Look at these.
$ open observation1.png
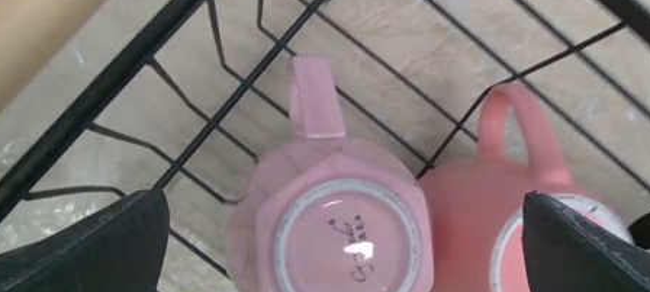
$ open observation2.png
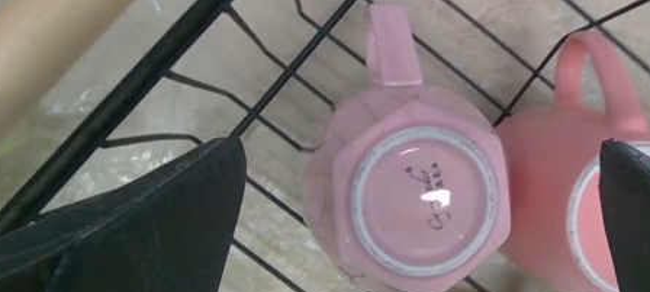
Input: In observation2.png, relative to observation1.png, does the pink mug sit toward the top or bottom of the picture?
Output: top
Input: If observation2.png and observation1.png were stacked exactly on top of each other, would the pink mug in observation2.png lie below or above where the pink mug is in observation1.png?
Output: above
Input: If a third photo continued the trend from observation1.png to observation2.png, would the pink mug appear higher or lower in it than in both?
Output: higher
